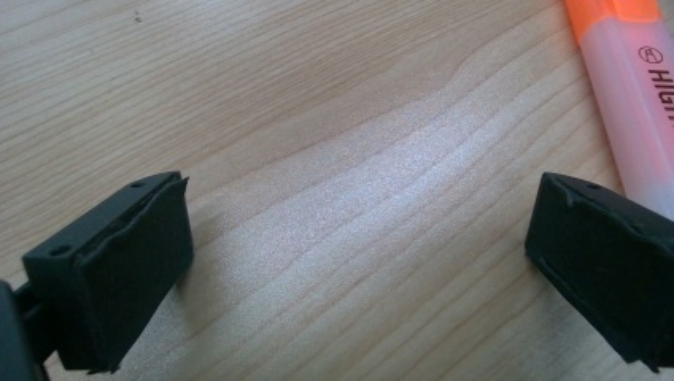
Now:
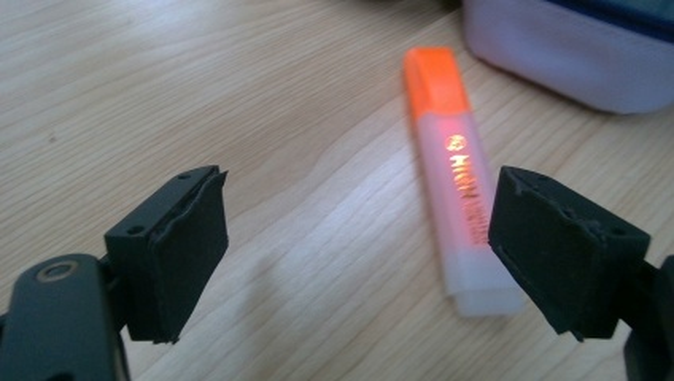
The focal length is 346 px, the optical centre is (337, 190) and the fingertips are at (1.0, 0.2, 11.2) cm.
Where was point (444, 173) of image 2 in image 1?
[640, 88]
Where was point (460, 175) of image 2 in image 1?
[662, 91]
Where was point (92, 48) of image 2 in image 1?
out of view
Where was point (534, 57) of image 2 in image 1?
out of view
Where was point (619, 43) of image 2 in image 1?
out of view
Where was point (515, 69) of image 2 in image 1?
out of view
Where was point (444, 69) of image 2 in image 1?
out of view
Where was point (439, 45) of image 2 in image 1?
out of view
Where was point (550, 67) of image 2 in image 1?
out of view
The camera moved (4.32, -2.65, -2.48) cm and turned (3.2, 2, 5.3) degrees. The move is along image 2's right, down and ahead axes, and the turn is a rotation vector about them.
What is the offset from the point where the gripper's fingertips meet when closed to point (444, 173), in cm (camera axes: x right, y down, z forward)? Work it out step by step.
Same point in image 1: (640, 88)
Lens distortion: small
With the camera's turn undone = (640, 88) rotated by (-3.2, -2, -5.3) degrees = (605, 86)
Parallax in x = 605 - 444 = 161 px
Pixels from centre = 605 - 337 = 268 px
Depth = (focal length * move right - pixels from centre * move ahead) / parallax = (346 * 4.32 - 268 * (-2.48)) / 161 = (1494.72 - (-664.64)) / 161 = 2159.36 / 161 = 13.4 cm
Right of the camera = (x - centre x) * depth / focal length = (444 - 337) * 13.4 / 346 = 4.1 cm
Down from the camera = (y - centre y) * depth / focal length = (173 - 190) * 13.4 / 346 = -0.7 cm
From the fingertips = (right, down, depth) - fingertips = (4.1, -0.7, 13.4) - (1.0, 0.2, 11.2) = (3.1, -0.9, 2.2) cm
Between the fingers? no
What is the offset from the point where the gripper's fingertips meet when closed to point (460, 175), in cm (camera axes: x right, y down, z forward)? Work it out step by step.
Same point in image 1: (662, 91)
Lens distortion: small
With the camera's turn undone = (662, 91) rotated by (-3.2, -2, -5.3) degrees = (626, 87)
Parallax in x = 626 - 460 = 166 px
Pixels from centre = 626 - 337 = 289 px
Depth = (focal length * move right - pixels from centre * move ahead) / parallax = (346 * 4.32 - 289 * (-2.48)) / 166 = (1494.72 - (-716.72)) / 166 = 2211.44 / 166 = 13.3 cm
Right of the camera = (x - centre x) * depth / focal length = (460 - 337) * 13.3 / 346 = 4.7 cm
Down from the camera = (y - centre y) * depth / focal length = (175 - 190) * 13.3 / 346 = -0.6 cm
From the fingertips = (right, down, depth) - fingertips = (4.7, -0.6, 13.3) - (1.0, 0.2, 11.2) = (3.7, -0.8, 2.1) cm
Between the fingers? no
